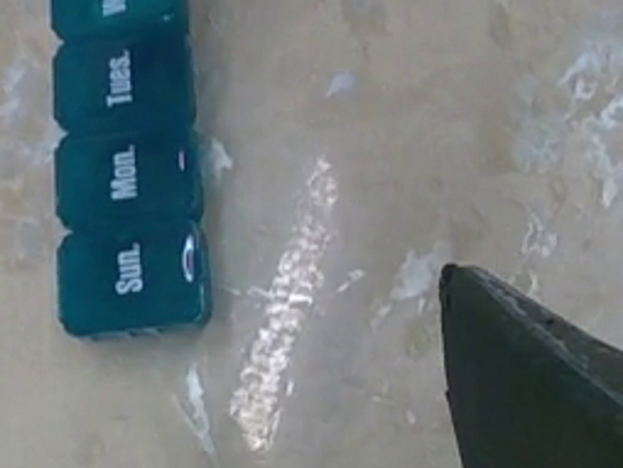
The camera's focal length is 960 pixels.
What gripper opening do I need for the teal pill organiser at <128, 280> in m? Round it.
around 0.03 meters
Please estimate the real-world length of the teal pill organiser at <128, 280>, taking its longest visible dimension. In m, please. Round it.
around 0.04 meters
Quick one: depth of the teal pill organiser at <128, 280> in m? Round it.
around 0.25 meters
